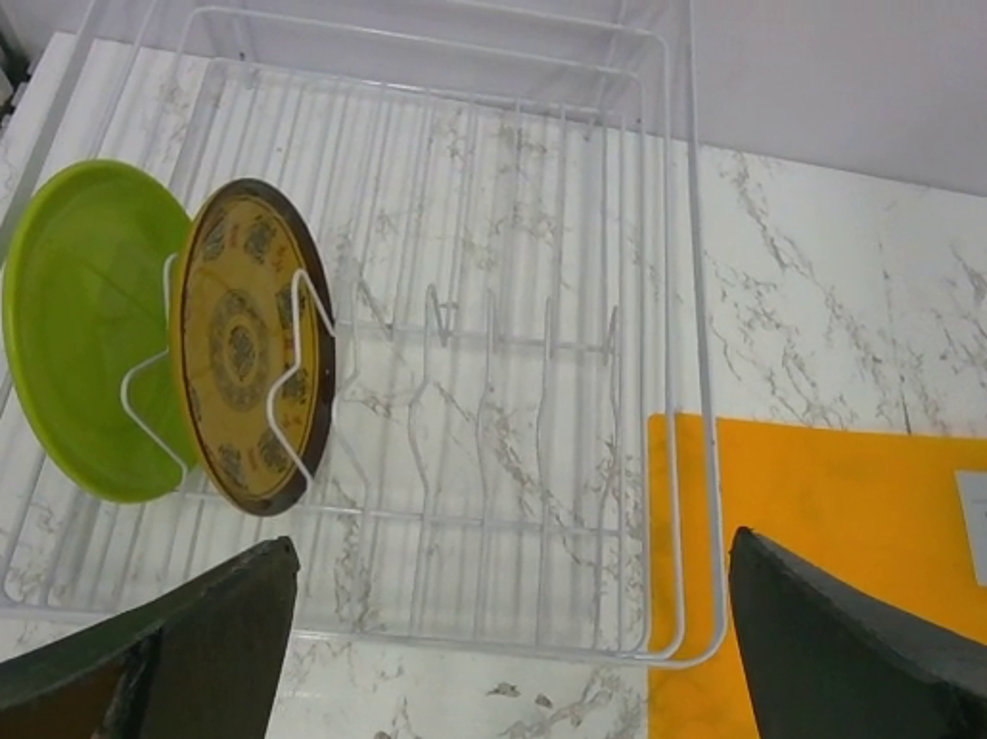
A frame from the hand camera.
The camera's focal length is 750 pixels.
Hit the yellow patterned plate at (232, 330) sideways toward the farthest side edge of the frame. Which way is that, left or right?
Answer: Right
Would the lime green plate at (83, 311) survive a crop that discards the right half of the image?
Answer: Yes
